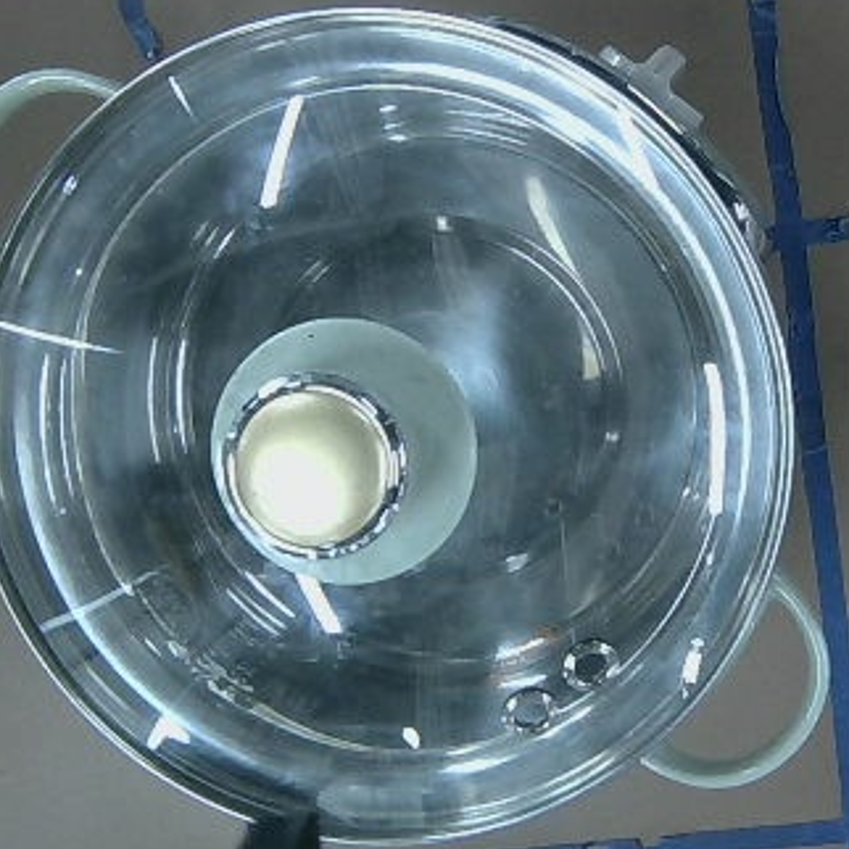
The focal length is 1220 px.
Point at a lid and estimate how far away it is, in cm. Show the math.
Location: (541, 286)
Endpoints: (325, 12), (433, 841)
Span in the image = sqrt((433 - 325)^2 + (841 - 12)^2) = 836 px
Real span ≈ 23.4 cm
Distance from the camera = focal length * real span / span in the image = 1220 * 23.4 / 836 = 34.1 cm
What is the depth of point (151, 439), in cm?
37.7
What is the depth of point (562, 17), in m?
0.465
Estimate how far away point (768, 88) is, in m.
0.463
